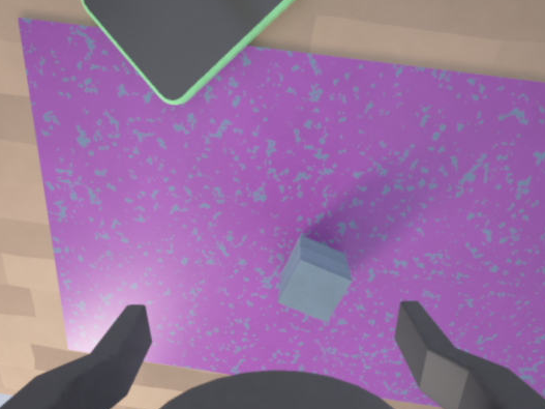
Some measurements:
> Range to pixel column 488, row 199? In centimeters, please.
About 17.4cm.
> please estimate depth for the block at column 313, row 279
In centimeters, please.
About 16.7cm.
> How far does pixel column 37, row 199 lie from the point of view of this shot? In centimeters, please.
About 20.1cm.
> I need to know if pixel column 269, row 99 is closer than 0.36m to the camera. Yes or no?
Yes.
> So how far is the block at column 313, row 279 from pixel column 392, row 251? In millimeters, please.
About 57mm.
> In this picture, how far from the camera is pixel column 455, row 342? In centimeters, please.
About 20.8cm.
